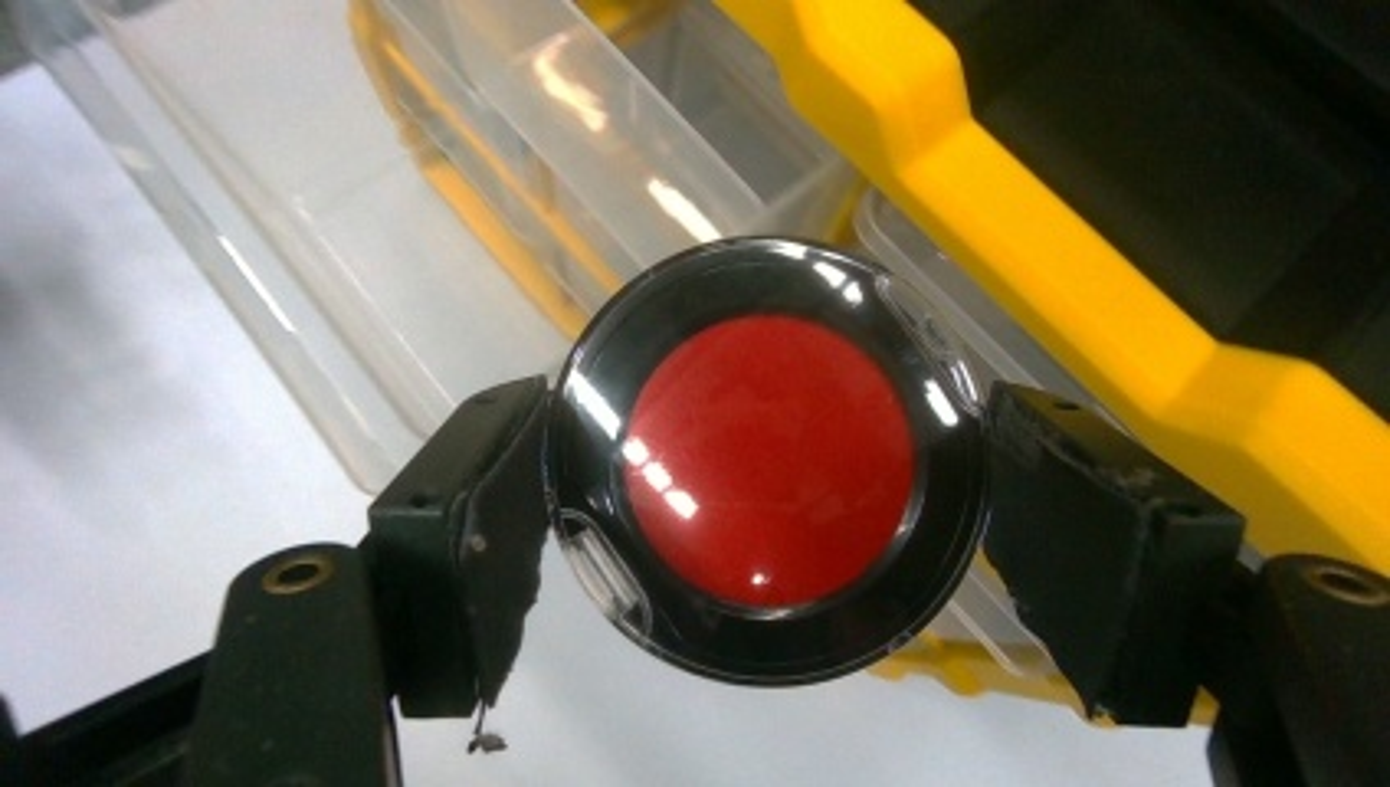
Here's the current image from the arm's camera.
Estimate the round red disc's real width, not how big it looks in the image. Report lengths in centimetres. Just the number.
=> 3.3
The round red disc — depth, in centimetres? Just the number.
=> 8.3
